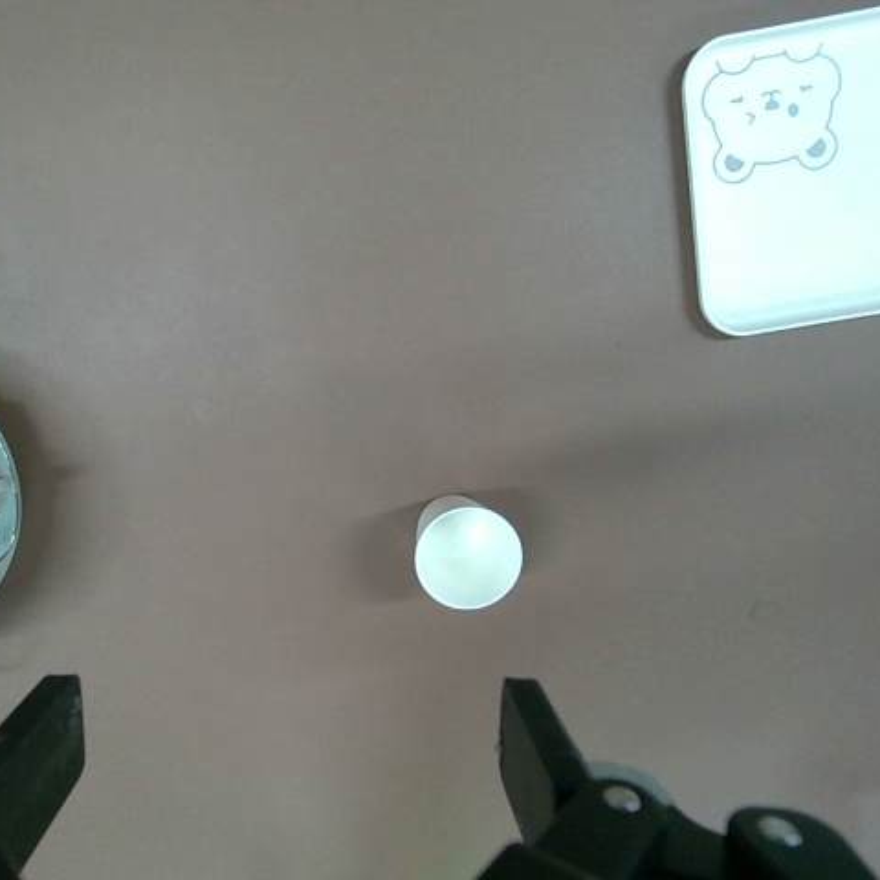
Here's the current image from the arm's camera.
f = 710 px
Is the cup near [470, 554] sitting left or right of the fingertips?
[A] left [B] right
[B]
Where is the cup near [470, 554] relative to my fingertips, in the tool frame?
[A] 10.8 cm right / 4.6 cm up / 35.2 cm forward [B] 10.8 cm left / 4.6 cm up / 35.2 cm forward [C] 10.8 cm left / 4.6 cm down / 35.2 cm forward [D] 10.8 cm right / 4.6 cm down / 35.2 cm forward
[D]
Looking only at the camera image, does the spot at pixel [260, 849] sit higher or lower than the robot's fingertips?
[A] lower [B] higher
[A]
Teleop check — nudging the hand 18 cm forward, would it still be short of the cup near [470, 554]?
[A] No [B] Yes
[B]
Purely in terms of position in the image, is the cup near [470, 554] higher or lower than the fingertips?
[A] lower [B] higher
[B]
